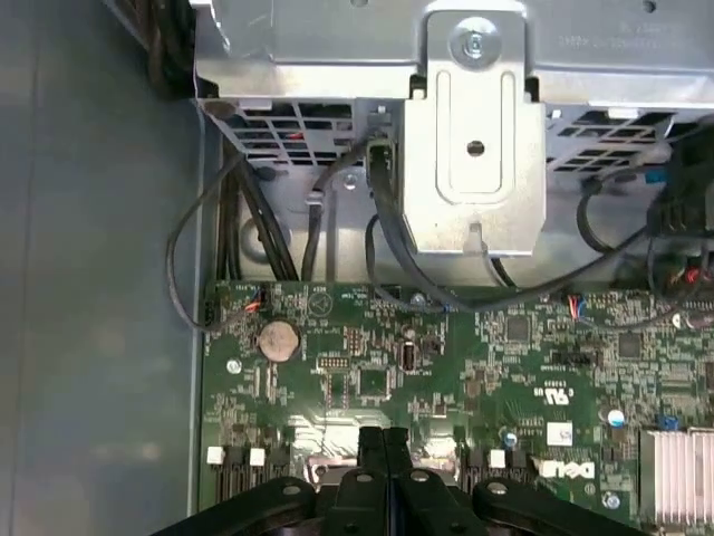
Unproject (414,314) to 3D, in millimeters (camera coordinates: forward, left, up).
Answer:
(229, -31, -21)

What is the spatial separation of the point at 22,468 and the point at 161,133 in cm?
12.9

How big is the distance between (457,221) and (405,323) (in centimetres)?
9.1

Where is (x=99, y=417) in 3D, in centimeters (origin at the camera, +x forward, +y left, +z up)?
(13.8, 8.0, -4.5)

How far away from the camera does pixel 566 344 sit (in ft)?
0.744

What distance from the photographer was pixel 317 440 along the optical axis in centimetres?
22.6

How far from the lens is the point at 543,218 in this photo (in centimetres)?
14.8

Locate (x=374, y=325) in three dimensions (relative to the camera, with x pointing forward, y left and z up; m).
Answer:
(0.228, -0.010, -0.027)

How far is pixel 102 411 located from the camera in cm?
13.9

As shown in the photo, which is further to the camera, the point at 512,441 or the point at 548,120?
the point at 512,441

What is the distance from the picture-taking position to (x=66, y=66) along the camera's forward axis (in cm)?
12.0

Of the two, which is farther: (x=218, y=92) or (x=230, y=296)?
(x=230, y=296)

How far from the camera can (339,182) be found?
243 millimetres

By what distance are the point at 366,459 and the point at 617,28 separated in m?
0.165

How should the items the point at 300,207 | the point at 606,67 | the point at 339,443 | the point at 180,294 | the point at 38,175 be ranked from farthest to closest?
1. the point at 300,207
2. the point at 339,443
3. the point at 180,294
4. the point at 606,67
5. the point at 38,175

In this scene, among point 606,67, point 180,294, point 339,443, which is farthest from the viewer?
point 339,443

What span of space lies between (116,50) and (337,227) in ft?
0.430

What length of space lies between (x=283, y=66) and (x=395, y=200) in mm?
60

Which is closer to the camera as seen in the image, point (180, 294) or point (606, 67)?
point (606, 67)

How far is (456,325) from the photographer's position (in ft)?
0.748

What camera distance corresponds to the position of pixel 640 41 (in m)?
0.151

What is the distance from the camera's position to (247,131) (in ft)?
0.614

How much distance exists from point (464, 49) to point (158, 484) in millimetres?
209
